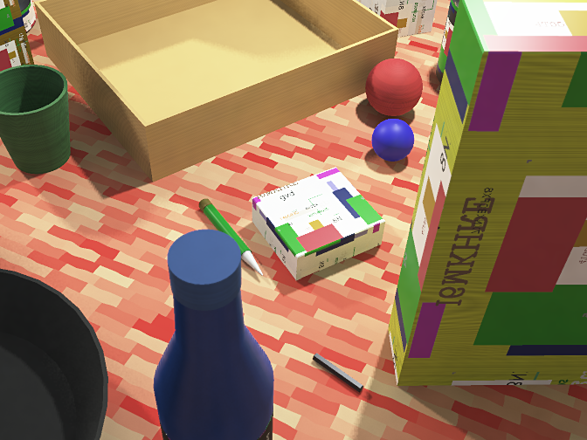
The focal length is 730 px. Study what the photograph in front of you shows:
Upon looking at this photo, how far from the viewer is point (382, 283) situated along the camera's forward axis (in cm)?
58.7

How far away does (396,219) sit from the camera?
25.13 inches

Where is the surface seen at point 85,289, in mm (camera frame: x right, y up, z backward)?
(-165, -55, -572)

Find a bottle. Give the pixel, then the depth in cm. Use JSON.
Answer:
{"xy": [211, 349], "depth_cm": 31.6}

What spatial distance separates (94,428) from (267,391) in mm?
152

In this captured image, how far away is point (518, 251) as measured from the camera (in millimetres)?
420

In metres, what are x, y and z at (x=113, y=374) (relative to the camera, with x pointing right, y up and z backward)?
(-0.130, -0.111, -0.519)

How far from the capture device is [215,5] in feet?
2.878

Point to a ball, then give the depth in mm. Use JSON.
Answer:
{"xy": [392, 140], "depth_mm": 664}

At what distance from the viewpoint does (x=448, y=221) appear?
15.74 inches

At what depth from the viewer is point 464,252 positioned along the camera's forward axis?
0.419m

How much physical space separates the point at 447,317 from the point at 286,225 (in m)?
0.171

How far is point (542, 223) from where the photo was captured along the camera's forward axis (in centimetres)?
40.3

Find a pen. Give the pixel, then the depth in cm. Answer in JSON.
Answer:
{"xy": [227, 228], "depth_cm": 60.9}

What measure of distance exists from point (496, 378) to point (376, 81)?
0.317 metres

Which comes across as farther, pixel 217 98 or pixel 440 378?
pixel 217 98

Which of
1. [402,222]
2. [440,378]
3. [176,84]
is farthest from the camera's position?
[176,84]

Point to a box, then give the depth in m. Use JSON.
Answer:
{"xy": [317, 223], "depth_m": 0.591}

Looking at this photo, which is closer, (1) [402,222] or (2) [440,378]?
(2) [440,378]

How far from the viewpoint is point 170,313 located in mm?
558

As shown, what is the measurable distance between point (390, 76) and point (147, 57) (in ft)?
0.899
